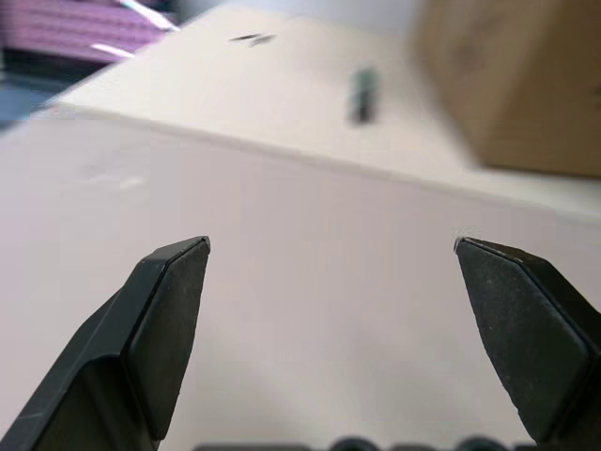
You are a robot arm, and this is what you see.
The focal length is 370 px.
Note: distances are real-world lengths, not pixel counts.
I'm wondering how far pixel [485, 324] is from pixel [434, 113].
Roughly 13 in
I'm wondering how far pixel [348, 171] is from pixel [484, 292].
Roughly 7 in
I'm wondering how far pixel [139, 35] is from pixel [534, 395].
Roughly 29 in
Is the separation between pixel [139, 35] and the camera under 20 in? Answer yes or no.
No
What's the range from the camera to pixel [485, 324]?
Roughly 3 in
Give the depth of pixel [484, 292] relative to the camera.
Roughly 3 in
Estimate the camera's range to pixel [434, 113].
Roughly 14 in
